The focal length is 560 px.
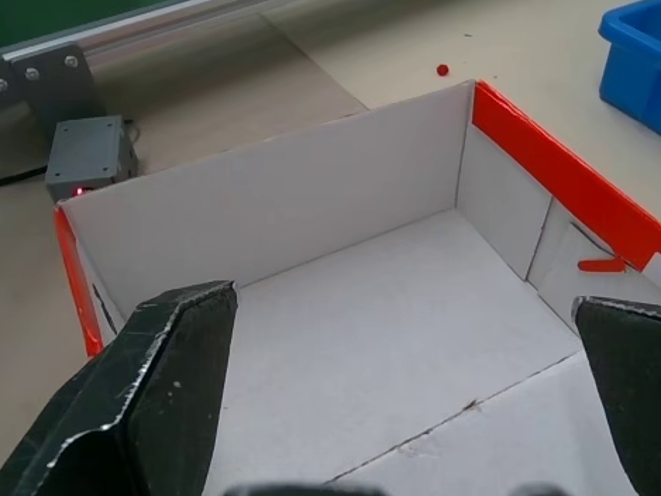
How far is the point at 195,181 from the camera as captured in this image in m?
0.242

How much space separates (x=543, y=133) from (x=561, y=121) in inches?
6.80

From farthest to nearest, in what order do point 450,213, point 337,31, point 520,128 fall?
point 337,31, point 450,213, point 520,128

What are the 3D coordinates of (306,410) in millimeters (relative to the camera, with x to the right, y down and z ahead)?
(-10, 72, 245)

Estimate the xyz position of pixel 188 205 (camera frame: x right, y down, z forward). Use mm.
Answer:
(-61, -19, 248)

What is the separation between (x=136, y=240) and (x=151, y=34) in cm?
18.9

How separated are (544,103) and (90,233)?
329 millimetres

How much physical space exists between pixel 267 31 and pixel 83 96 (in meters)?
0.185

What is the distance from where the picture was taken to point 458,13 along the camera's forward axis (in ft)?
1.673

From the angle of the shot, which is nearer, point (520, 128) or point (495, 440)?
point (495, 440)

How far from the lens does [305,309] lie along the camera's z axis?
28.4cm

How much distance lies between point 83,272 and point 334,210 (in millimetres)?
127

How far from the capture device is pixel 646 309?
0.261 ft

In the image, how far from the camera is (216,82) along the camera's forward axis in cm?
43.5

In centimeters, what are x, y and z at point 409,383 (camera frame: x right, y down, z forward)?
(3.7, 6.2, 25.1)

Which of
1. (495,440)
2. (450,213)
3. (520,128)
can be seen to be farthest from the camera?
(450,213)

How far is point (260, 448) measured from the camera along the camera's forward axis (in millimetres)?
234

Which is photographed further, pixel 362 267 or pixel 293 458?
pixel 362 267

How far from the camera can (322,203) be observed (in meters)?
0.282

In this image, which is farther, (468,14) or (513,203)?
(468,14)

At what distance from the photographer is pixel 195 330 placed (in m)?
0.078

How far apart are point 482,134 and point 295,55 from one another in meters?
0.233

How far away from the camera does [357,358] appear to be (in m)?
0.262
